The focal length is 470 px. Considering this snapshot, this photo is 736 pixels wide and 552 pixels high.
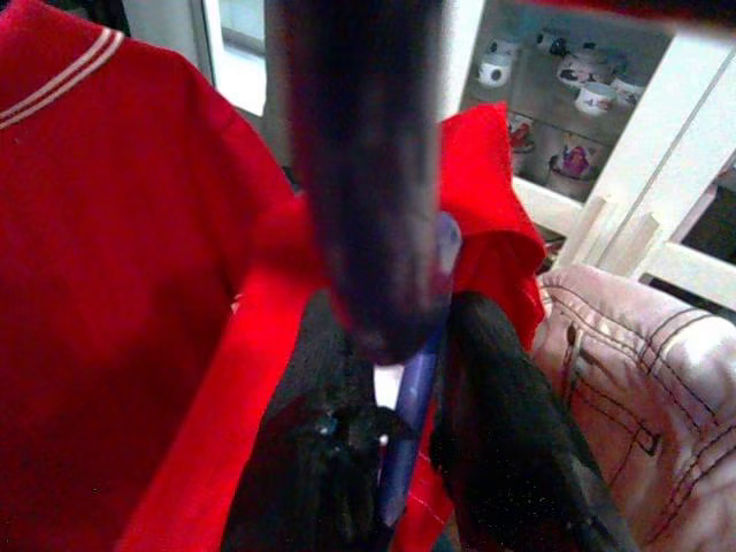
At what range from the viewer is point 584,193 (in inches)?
28.45

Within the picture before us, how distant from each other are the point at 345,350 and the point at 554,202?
2.400 ft

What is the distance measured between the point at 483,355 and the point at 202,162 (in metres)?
0.321

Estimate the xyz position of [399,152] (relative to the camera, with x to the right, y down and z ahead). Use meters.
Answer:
(0.005, -0.016, 0.064)

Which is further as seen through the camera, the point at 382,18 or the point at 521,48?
the point at 521,48

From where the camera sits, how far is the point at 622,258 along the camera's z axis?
0.679m

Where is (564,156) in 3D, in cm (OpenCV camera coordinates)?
(31.4, -17.9, 73.5)

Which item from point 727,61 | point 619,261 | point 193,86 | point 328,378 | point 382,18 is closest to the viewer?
point 382,18

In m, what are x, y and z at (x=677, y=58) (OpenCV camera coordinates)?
(0.349, -0.237, 0.519)

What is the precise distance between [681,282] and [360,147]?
78.3 centimetres

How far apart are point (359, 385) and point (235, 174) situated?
32.5 cm

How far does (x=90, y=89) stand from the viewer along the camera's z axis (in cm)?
28.6

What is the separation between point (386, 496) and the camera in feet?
0.268

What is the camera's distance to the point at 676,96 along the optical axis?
539 millimetres

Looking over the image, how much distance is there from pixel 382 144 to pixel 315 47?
0.045ft

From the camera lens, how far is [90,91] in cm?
28.6

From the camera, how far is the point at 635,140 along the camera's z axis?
590 millimetres

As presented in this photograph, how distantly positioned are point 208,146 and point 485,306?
314mm

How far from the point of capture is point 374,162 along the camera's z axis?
67 mm

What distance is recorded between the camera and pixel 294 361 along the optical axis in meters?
0.072

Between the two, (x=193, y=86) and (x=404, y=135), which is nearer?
(x=404, y=135)

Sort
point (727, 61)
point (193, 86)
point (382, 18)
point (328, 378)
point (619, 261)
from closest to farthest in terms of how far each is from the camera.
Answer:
point (382, 18)
point (328, 378)
point (193, 86)
point (727, 61)
point (619, 261)
